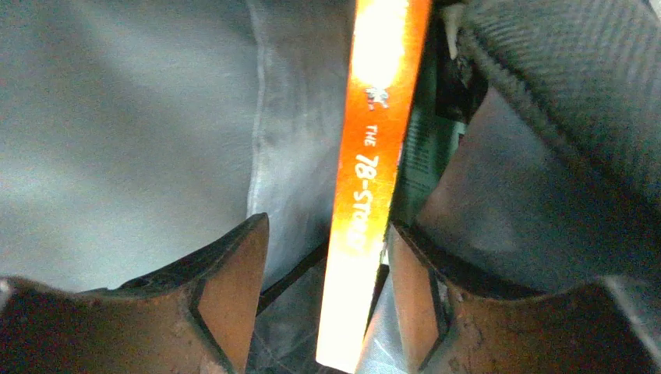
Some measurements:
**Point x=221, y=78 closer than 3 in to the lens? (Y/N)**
N

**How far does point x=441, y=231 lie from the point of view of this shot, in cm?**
10.6

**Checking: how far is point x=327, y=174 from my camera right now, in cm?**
24.2

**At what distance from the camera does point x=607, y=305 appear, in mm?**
35

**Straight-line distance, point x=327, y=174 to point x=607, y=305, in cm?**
21.1

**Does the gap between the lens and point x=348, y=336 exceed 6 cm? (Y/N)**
Y

